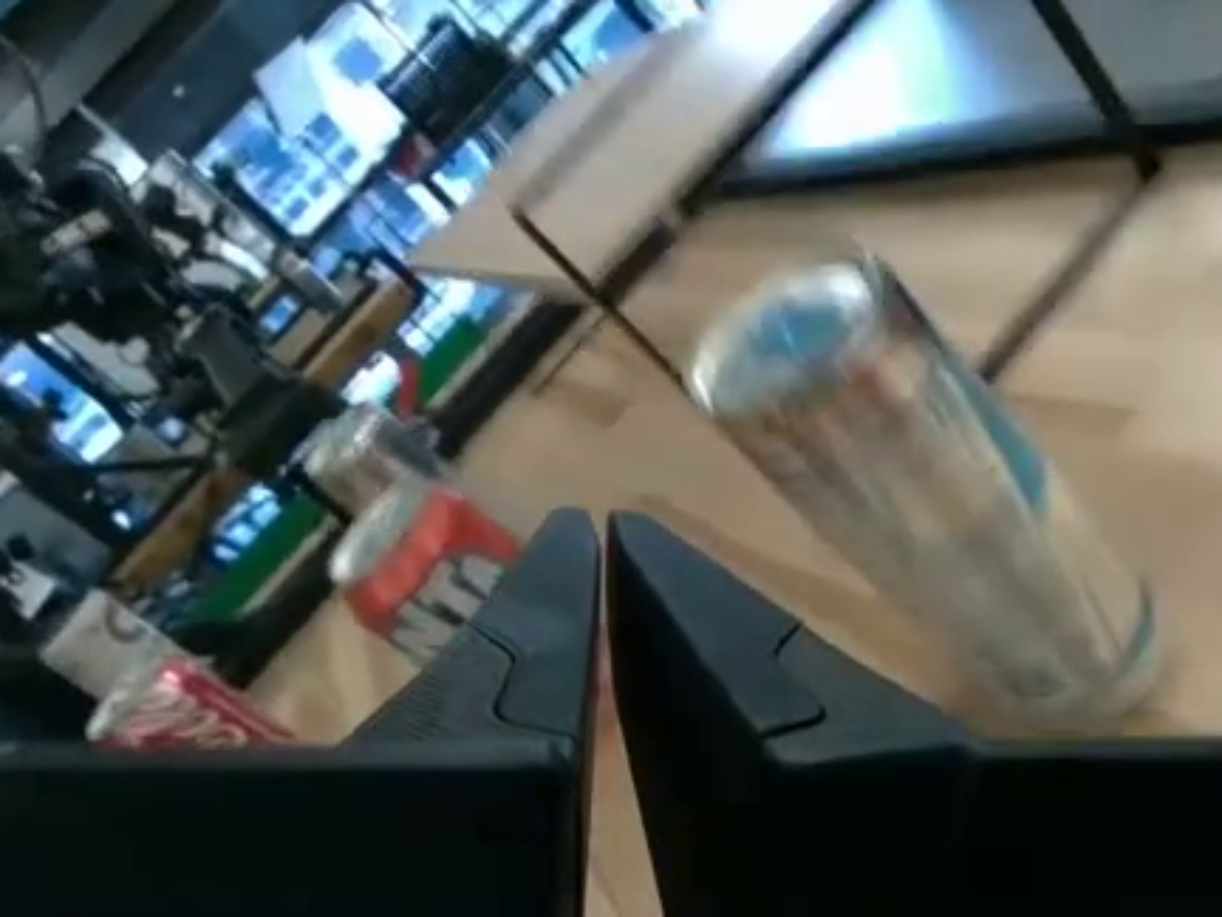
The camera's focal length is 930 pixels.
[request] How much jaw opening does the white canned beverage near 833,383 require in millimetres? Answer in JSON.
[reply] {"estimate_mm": 47}
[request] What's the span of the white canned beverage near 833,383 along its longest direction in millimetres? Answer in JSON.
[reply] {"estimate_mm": 140}
